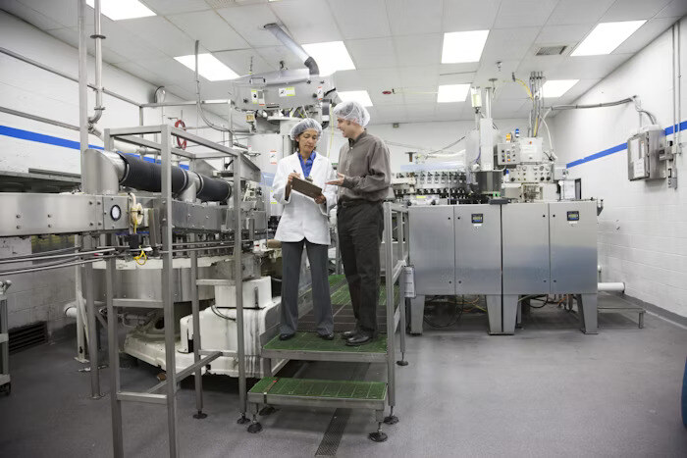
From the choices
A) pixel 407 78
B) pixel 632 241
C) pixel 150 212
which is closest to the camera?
pixel 150 212

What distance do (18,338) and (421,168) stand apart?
4.14 m

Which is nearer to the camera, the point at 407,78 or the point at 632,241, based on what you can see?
the point at 632,241

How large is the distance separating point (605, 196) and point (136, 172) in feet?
20.8

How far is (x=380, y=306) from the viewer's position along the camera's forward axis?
10.0 feet

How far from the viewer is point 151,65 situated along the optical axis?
5.36m

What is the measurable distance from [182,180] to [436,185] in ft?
9.99

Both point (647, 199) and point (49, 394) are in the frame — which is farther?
point (647, 199)

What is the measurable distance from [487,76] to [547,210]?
3.02 m

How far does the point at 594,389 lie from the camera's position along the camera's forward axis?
2521 mm

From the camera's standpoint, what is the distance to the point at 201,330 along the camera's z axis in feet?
8.43

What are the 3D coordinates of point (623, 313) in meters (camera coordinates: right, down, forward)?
(3.05, 0.92, 4.41)

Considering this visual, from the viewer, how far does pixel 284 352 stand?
2.23 m

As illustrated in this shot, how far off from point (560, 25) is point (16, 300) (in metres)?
6.14

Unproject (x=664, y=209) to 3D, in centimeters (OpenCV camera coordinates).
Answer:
(350, -21, 442)

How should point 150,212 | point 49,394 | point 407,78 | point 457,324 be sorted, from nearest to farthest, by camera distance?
point 150,212 → point 49,394 → point 457,324 → point 407,78

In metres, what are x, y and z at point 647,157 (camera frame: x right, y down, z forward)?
(3.34, -0.79, 4.46)

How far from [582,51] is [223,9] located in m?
4.32

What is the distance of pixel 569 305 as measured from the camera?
15.0 feet

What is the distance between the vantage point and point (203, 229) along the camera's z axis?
6.53ft

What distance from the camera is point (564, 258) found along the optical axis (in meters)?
3.74

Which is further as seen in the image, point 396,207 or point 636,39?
point 636,39

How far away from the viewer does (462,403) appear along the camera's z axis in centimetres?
238
